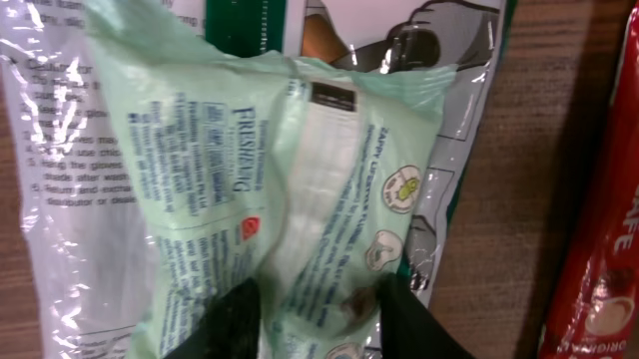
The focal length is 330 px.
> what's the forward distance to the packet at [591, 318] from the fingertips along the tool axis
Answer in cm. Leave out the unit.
1.0
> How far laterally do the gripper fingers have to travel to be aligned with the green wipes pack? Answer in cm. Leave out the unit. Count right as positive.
-1.0
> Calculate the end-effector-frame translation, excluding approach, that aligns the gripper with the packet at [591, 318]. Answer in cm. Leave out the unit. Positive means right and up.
[9.7, -2.2]
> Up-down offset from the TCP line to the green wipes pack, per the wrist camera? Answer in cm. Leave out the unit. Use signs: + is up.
4.5
